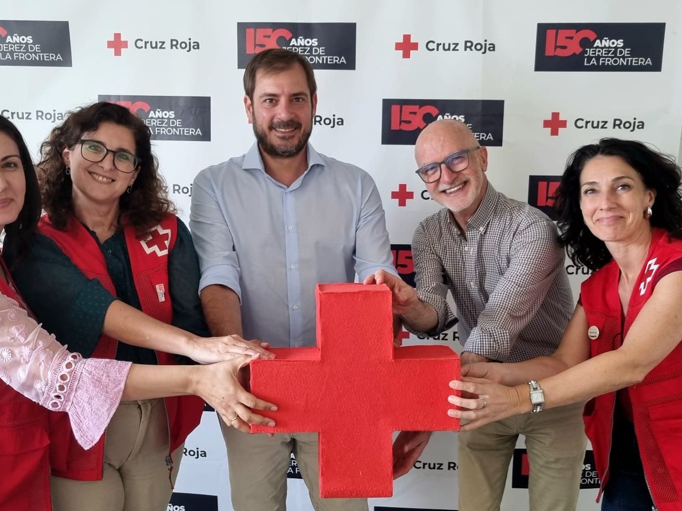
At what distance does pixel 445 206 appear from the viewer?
212 cm

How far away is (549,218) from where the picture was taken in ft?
6.91

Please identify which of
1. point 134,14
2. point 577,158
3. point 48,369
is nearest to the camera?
point 48,369

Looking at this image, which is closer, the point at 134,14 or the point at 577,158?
the point at 577,158

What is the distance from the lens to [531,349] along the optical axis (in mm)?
2108

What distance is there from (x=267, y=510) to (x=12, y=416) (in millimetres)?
853

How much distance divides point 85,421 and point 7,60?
5.56ft

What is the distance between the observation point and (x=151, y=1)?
2.52 meters

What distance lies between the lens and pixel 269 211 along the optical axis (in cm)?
206

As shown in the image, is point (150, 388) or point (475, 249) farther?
point (475, 249)

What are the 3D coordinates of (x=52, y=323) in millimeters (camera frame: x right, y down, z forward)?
(-679, 162, 1633)

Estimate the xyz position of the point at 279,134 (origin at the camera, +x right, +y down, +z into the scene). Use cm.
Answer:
(-17, -34, 199)

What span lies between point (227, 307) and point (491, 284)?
2.56ft

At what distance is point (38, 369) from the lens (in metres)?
1.42

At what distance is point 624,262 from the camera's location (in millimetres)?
1726

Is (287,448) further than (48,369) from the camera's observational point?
Yes

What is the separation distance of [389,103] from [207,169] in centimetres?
78

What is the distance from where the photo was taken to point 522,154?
250 centimetres

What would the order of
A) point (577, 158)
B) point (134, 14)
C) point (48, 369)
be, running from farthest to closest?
1. point (134, 14)
2. point (577, 158)
3. point (48, 369)

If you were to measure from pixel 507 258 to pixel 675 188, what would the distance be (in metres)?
0.50

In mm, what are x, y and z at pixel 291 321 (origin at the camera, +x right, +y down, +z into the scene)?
(-146, 196, 2058)

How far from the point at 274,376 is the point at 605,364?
718 millimetres

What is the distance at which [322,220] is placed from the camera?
2067 millimetres
